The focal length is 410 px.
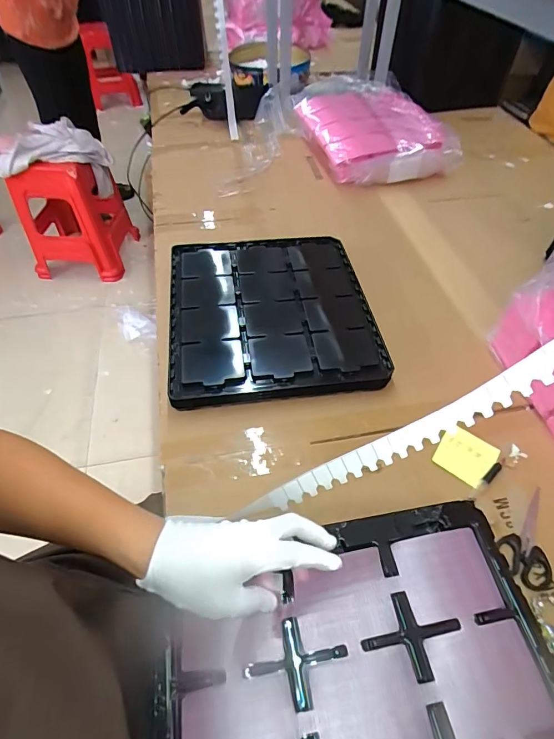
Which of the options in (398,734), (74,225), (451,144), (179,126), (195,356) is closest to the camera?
(398,734)

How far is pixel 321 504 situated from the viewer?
515mm

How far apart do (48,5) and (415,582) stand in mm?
1766

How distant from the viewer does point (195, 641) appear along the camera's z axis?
1.141ft

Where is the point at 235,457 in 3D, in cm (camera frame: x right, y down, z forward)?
(-5.8, 12.3, 57.0)

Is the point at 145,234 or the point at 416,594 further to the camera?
the point at 145,234

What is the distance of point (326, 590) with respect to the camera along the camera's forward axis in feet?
1.24

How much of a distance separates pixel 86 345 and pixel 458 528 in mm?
1600

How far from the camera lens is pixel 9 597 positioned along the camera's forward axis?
260mm

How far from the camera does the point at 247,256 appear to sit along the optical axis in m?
0.80

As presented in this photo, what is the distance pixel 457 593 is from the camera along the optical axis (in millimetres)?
380

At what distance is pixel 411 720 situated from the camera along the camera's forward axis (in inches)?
12.77

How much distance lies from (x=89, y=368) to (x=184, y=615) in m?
1.44

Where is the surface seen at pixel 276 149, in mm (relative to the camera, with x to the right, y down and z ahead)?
(-2, -590, 1090)

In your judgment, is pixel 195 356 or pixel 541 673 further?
pixel 195 356

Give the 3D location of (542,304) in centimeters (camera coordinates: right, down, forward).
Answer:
(36.1, -8.8, 55.2)

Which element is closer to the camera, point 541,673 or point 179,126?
point 541,673

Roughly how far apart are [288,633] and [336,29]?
210.9 centimetres

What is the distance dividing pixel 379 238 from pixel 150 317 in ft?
3.34

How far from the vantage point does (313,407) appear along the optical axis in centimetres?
62.9

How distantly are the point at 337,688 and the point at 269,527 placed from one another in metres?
0.14

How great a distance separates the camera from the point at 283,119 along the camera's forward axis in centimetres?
115.8

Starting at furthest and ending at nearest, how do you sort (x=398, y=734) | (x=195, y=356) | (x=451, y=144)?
(x=451, y=144)
(x=195, y=356)
(x=398, y=734)
